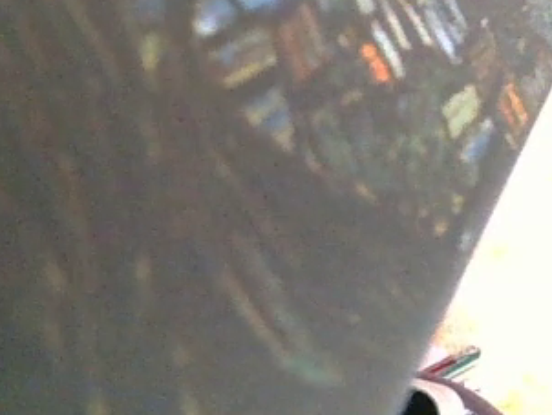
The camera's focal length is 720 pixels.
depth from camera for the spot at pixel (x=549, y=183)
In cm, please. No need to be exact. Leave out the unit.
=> 75
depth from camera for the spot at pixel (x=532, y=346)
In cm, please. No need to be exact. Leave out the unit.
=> 72
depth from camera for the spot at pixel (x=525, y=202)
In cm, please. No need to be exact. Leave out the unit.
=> 75
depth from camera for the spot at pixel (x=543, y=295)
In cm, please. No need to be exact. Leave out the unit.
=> 73
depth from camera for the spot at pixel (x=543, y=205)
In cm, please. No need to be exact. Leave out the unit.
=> 74
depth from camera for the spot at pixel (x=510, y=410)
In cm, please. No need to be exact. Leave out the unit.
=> 71
